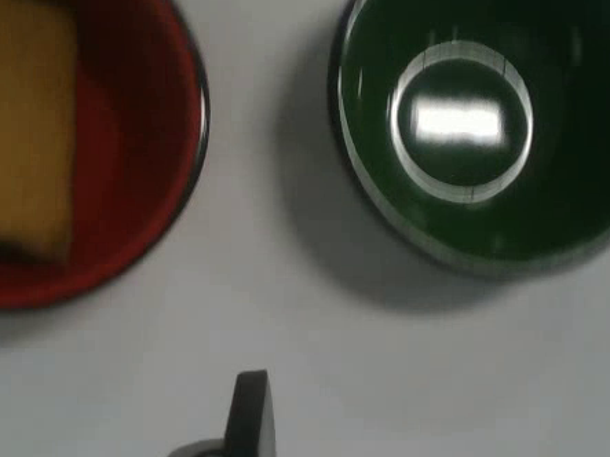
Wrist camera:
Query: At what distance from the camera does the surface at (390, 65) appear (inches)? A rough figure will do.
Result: 15
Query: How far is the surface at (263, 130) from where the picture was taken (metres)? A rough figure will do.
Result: 0.39
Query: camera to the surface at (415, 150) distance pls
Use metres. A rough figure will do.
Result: 0.39
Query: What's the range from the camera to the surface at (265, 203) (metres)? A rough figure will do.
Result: 0.39
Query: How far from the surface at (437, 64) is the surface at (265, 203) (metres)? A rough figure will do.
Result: 0.11
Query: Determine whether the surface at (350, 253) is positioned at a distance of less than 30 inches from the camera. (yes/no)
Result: yes
